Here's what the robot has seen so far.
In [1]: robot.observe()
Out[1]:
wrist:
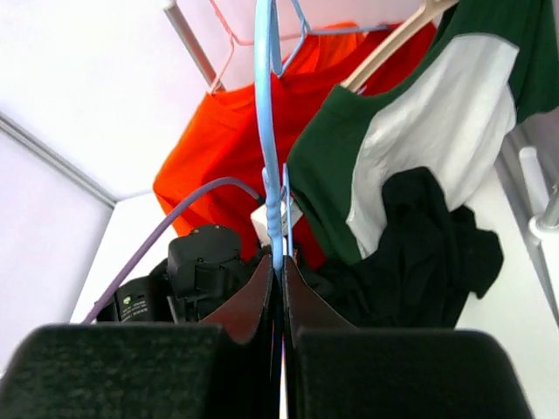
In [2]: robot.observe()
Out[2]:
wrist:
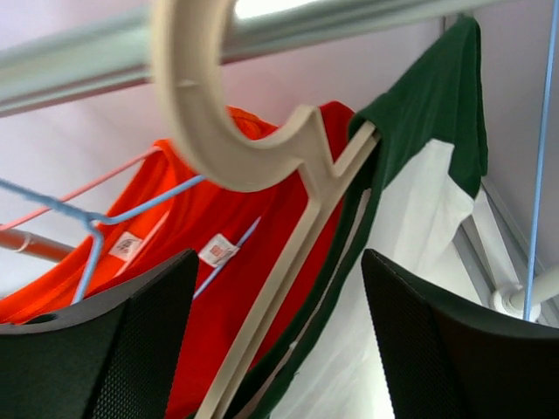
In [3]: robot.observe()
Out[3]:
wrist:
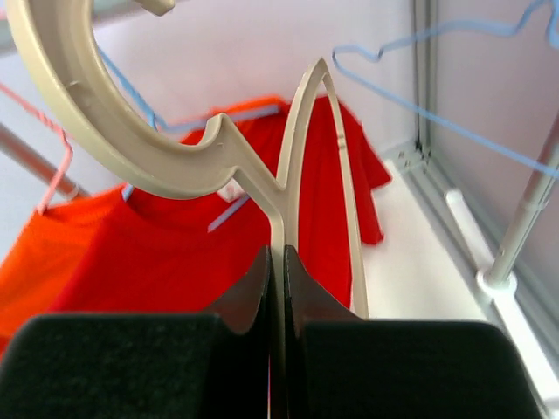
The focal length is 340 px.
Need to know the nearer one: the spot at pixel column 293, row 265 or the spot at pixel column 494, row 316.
The spot at pixel column 293, row 265.

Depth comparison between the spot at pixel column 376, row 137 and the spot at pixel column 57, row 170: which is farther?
The spot at pixel column 376, row 137.

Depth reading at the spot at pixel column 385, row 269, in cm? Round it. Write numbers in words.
Sixty-one centimetres.

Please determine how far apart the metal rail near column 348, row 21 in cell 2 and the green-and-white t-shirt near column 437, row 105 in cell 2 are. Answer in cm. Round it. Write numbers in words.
Nineteen centimetres.

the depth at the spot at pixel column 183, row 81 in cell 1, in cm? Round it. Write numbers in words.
Seventy-seven centimetres.

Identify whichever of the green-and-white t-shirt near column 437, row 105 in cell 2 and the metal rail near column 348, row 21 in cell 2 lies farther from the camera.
The green-and-white t-shirt.

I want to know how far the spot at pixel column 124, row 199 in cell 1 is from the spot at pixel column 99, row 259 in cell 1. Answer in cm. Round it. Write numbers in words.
Twenty-two centimetres.

